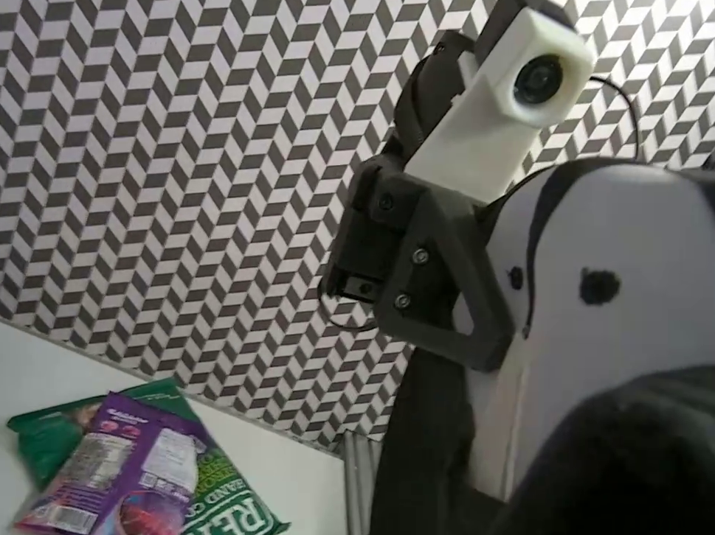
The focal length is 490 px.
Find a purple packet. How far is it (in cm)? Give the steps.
Position in the image: (117, 496)
Edge pixels: (67, 460), (190, 504)
Span in the image = √((190 − 67)² + (504 − 460)²) = 131 px
Physical span ≈ 12.4 cm
Distance = focal length × physical span ÷ span in the image = 490 × 12.4 ÷ 131 = 46.4 cm
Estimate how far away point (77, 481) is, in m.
0.46
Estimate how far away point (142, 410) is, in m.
0.57
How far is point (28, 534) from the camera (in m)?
0.44
